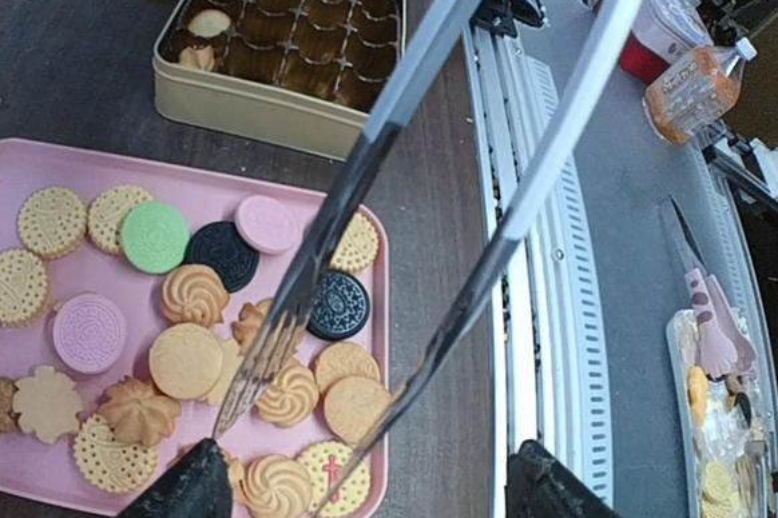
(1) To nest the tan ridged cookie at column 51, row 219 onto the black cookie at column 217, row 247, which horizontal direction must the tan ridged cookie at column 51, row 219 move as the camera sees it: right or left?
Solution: right
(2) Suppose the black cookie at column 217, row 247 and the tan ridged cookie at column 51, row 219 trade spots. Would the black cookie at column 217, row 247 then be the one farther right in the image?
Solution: no
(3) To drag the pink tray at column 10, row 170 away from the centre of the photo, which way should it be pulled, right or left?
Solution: left
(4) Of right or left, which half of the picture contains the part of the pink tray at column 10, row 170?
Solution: left
